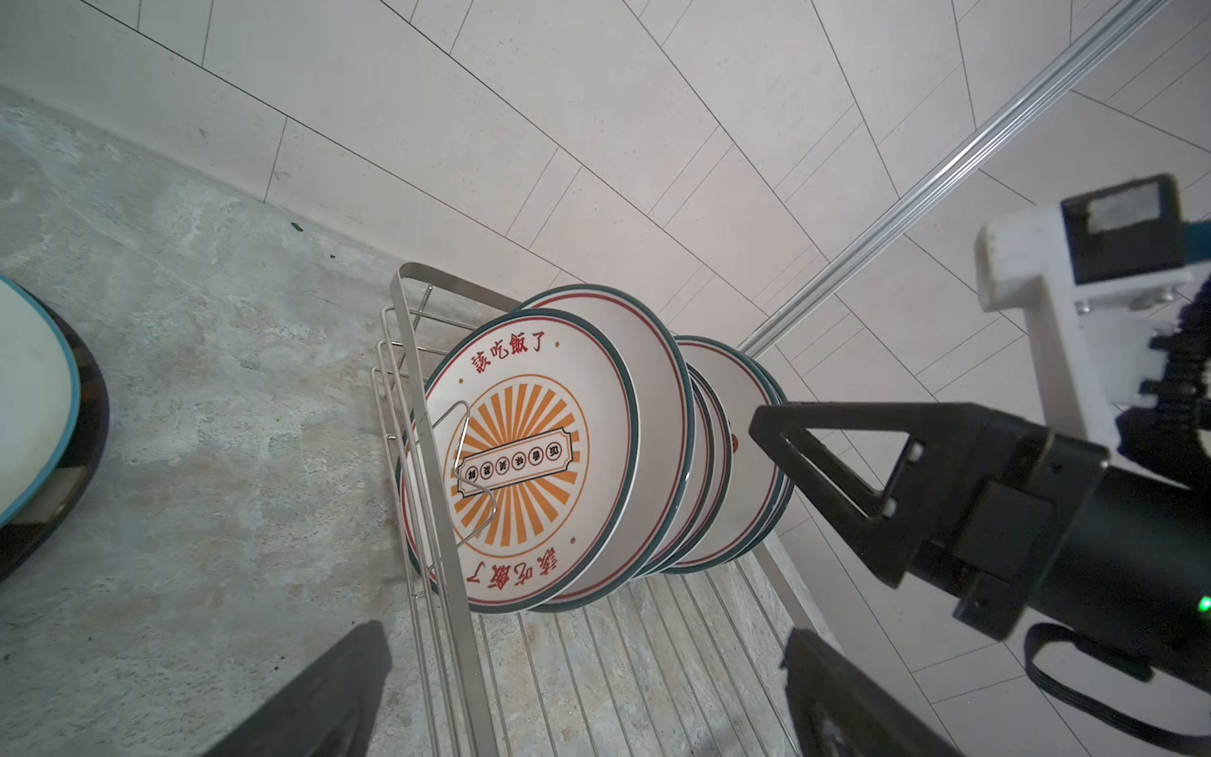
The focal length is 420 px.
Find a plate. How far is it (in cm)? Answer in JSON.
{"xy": [540, 376], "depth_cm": 28.6}
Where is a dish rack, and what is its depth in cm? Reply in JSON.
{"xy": [649, 671], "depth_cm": 36.4}
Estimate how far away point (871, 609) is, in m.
0.668
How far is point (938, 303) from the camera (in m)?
0.679
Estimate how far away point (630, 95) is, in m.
0.472
